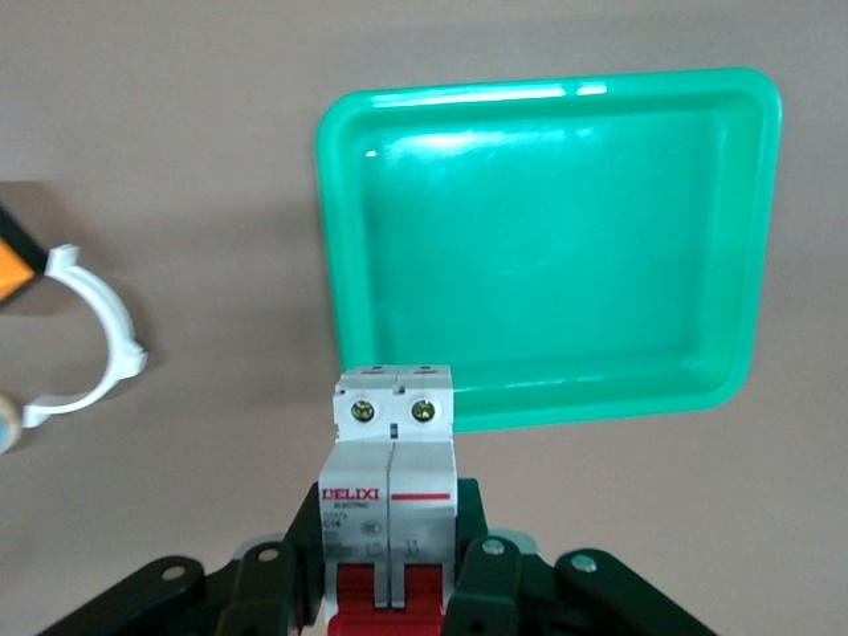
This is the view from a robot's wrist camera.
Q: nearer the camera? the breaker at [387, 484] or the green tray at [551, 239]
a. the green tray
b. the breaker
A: b
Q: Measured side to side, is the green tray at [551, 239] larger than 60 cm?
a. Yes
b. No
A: b
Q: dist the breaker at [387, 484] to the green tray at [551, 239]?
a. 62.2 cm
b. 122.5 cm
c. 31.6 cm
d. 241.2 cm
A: c
